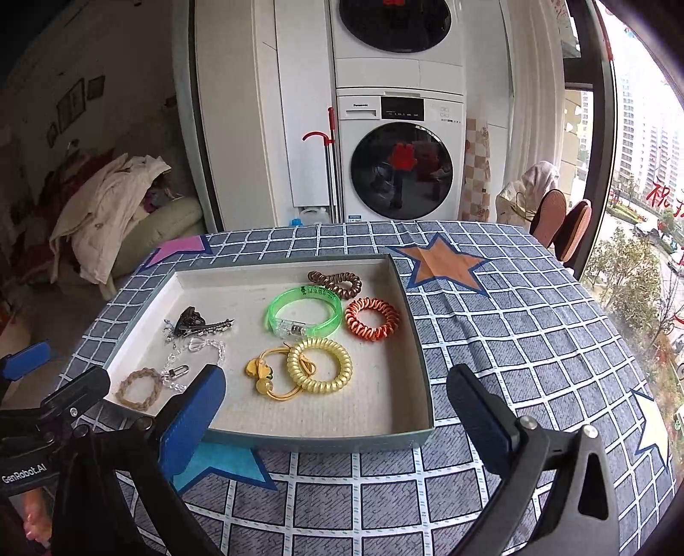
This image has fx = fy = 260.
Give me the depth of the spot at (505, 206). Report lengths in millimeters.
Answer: 850
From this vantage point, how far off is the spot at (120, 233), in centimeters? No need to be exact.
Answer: 78
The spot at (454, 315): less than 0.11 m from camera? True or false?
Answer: False
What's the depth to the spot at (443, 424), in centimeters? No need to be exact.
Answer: 17
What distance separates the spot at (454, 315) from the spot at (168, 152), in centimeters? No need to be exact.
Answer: 147
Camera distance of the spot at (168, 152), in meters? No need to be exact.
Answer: 1.03
